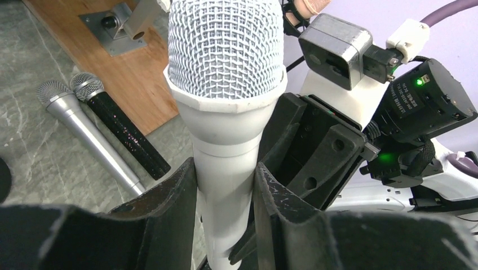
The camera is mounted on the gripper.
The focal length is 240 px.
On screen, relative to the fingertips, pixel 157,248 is lower.
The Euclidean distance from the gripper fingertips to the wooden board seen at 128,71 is 0.45 meters.
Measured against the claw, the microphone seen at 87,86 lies left.
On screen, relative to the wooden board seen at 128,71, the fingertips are lower.
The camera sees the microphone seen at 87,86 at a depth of 0.41 meters.
